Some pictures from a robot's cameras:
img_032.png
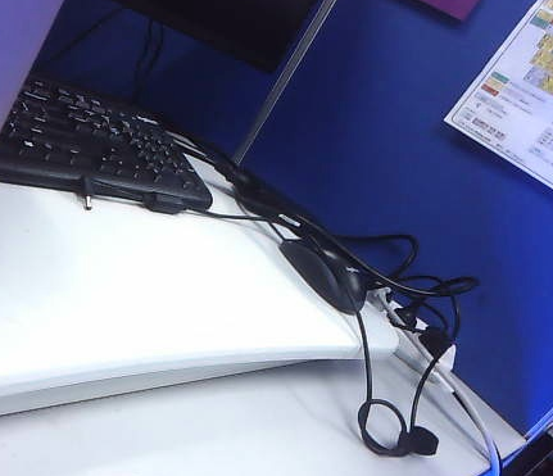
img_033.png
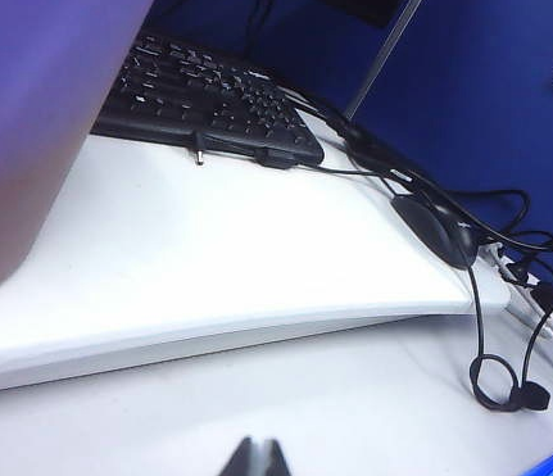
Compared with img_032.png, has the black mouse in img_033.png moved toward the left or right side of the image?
Right.
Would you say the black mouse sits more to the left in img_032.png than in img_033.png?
Yes.
